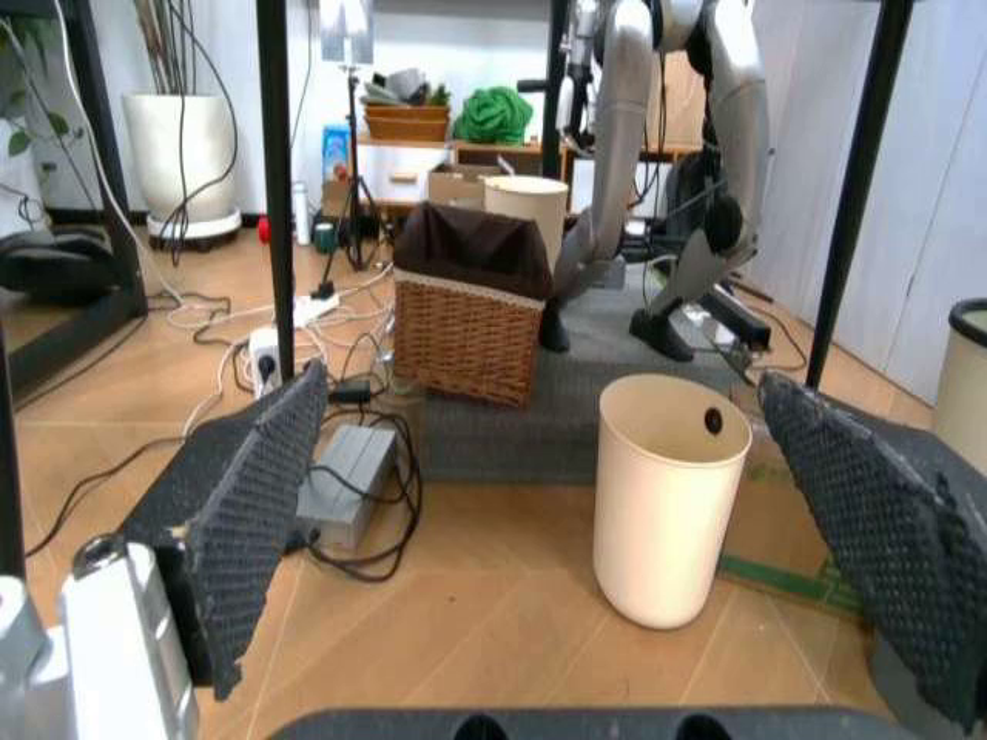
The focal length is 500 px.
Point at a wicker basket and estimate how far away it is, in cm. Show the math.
Position in the image: (468, 338)
Opposite edges: (397, 326), (536, 354)
Size in pixels = √((536 - 397)² + (354 - 326)²) = 142 px
Real size ≈ 29.2 cm
Depth = focal length · real size / size in pixels = 500 · 29.2 / 142 = 102.8 cm
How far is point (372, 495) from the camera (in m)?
0.95
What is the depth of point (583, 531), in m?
0.97
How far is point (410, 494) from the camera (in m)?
1.03
